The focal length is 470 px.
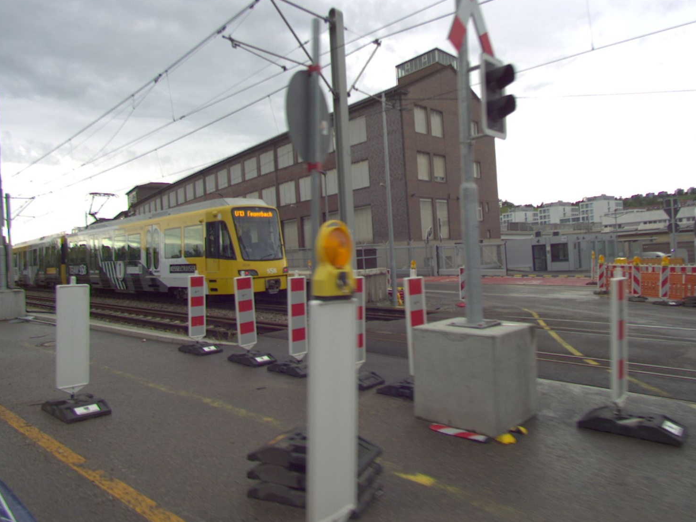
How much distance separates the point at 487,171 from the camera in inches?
2061

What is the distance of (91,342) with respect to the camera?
9664 mm

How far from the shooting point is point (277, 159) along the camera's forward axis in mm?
57910

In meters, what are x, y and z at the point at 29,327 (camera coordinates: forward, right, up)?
(12.46, -8.06, -1.65)

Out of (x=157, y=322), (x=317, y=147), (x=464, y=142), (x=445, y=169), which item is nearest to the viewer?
(x=317, y=147)

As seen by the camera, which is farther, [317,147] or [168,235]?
[168,235]

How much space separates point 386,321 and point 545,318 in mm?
3763

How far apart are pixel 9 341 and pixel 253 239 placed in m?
9.31

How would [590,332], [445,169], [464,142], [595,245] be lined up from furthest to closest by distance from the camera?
1. [445,169]
2. [595,245]
3. [590,332]
4. [464,142]

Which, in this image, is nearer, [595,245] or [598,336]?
[598,336]

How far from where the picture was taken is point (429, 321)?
1083 centimetres

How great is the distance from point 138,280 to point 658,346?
20.1 m

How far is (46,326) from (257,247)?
6.65 m

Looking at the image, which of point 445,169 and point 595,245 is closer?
point 595,245

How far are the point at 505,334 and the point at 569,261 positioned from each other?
102ft

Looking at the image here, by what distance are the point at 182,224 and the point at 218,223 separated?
2.52 meters

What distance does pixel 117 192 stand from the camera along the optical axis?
27.0 meters

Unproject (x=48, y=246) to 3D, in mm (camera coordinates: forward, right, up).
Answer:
(32021, -19509, 907)

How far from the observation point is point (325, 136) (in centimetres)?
292

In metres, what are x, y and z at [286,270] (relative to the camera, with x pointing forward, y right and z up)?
(17.34, -2.21, -0.32)

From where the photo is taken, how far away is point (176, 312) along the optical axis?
650 inches

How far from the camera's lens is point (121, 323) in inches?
558

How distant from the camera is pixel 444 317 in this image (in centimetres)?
1149
